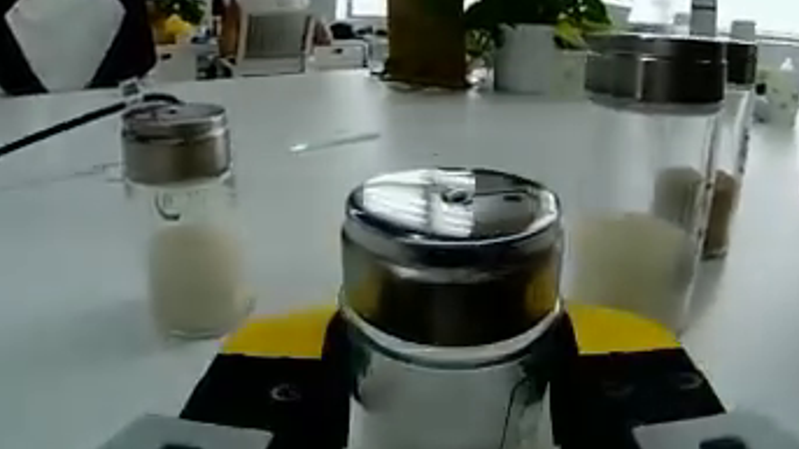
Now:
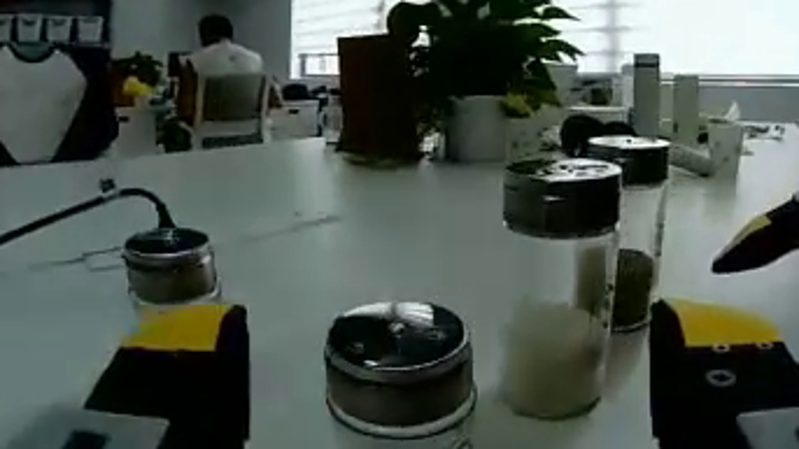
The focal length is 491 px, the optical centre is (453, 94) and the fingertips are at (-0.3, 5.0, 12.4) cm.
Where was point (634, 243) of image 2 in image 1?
[718, 153]
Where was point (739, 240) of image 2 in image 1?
out of view
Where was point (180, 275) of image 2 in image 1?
[183, 148]
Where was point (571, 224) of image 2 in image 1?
[669, 95]
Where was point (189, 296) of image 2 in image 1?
[194, 174]
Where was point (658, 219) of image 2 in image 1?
[743, 129]
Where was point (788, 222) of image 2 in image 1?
out of view
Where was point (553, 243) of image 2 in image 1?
[644, 124]
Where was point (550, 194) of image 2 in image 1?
[648, 54]
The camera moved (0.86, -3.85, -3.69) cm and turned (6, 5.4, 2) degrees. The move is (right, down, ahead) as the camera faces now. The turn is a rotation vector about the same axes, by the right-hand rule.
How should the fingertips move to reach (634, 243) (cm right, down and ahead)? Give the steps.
Same point in image 1: (718, 153)
Lens distortion: too large to triangulate
Depth by eye: about 27.0 cm
Right of the camera: about 10.8 cm
Down from the camera: about 8.9 cm
Offset = (right, down, depth) - fingertips = (10.8, 8.9, 27.0) - (-0.3, 5.0, 12.4) = (11.1, 3.9, 14.6) cm
Would closing now pinch that exact spot? no
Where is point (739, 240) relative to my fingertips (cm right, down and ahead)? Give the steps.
Same point in image 1: out of view, so can't triangulate
Depth by eye: about 26.1 cm
Right of the camera: about 18.0 cm
Down from the camera: about 9.2 cm
Offset = (right, down, depth) - fingertips = (18.0, 9.2, 26.1) - (-0.3, 5.0, 12.4) = (18.3, 4.2, 13.7) cm
Would closing now pinch that exact spot? no
